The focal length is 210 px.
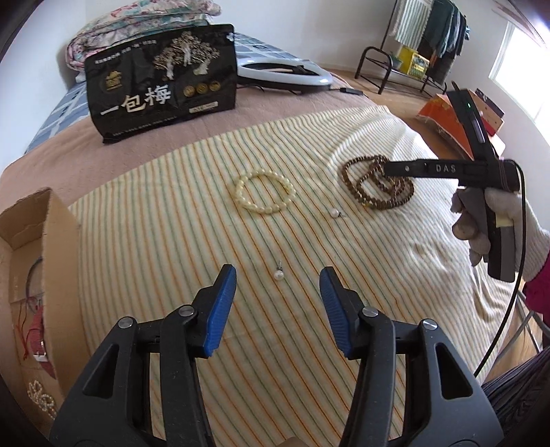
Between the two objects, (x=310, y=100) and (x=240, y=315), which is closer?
(x=240, y=315)

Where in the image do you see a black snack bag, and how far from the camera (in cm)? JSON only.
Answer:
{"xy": [161, 78], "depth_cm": 22.5}

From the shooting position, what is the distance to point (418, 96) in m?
1.840

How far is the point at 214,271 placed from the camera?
167 millimetres

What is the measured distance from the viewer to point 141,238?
17.2cm

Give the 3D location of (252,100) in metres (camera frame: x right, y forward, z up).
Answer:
(-0.043, 0.344, 0.211)

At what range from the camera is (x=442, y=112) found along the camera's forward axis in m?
1.055

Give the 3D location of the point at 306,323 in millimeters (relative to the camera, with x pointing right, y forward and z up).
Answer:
(25, 154, -85)

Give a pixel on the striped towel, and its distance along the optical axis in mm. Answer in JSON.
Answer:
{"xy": [193, 220], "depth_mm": 191}

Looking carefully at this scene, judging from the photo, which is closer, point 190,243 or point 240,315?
point 240,315

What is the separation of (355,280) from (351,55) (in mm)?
2246

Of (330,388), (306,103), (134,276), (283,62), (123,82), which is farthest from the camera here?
(283,62)

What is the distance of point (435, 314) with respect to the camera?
164mm

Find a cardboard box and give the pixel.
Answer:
[35,247]

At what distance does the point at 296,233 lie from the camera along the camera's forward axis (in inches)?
7.79

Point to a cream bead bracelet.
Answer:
(264, 197)

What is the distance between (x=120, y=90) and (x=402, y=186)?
0.423m

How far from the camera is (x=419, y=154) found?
1.066 feet

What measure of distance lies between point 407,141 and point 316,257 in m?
0.318

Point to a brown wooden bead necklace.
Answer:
(375, 187)

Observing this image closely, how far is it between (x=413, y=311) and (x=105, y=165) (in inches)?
16.39

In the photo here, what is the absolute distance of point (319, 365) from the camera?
0.135m
